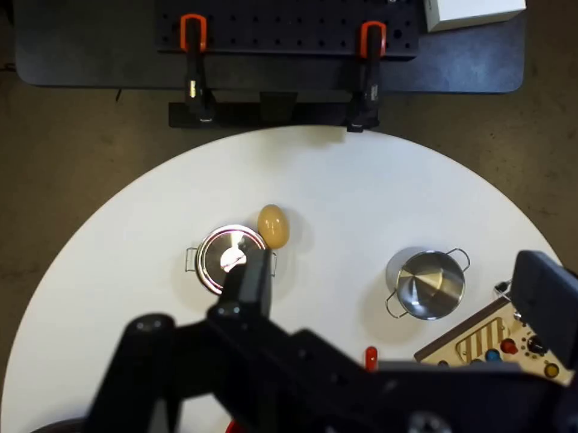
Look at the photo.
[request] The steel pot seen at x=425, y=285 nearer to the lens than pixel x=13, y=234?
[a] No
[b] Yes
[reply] [b]
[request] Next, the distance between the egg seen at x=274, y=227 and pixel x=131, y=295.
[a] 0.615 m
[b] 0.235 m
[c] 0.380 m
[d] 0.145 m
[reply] [b]
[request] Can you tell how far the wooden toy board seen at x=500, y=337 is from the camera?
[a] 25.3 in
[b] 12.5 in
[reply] [a]
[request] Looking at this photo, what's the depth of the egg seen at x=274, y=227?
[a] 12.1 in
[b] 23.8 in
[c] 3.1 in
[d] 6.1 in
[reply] [b]
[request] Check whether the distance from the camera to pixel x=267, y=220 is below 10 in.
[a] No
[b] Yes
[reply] [a]
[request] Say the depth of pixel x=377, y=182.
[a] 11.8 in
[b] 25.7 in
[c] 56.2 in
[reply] [b]
